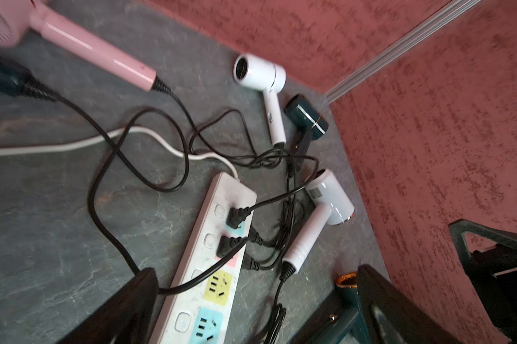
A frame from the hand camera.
the white T-shaped plastic blow dryer at pixel (259,74) relative offset (hand frame): Right: 0.01m / up: 0.04m / forward: 0.43m.
